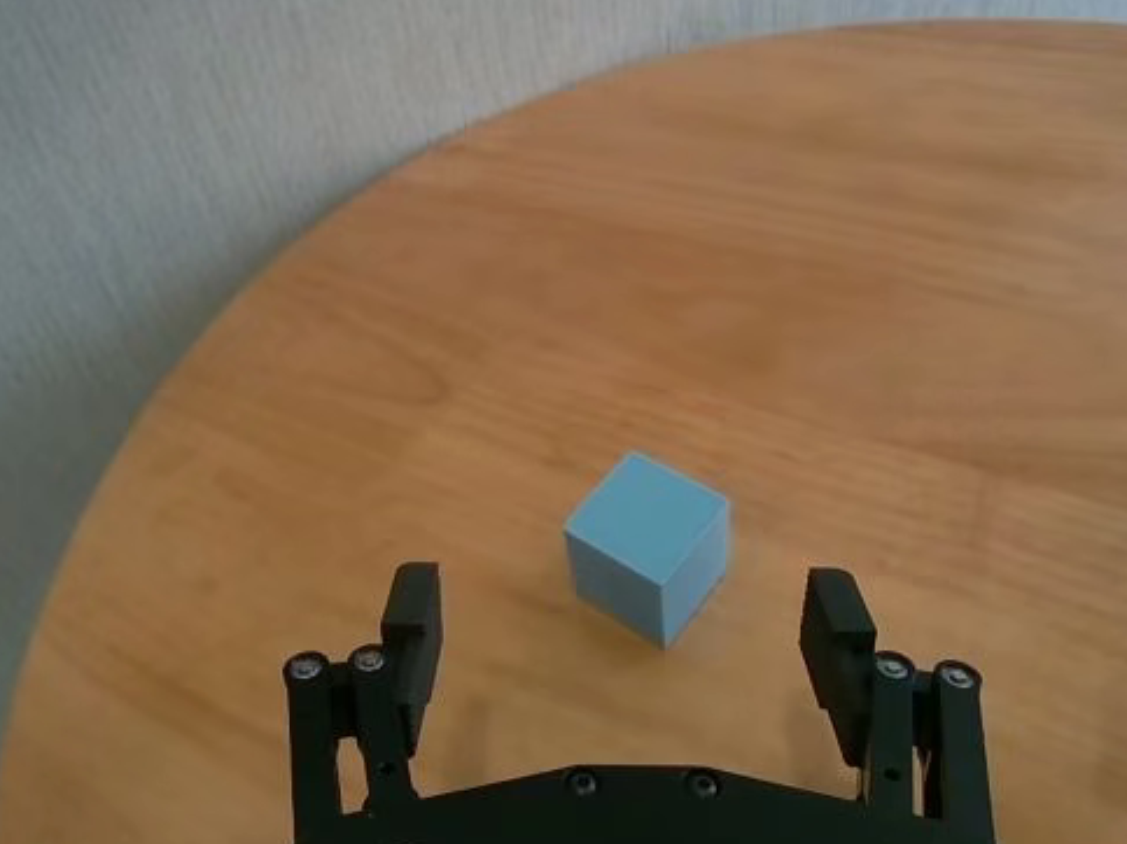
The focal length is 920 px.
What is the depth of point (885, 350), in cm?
30.1
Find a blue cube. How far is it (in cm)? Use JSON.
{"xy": [647, 539], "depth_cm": 22.1}
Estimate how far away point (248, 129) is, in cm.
38.5
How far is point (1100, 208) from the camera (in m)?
0.342
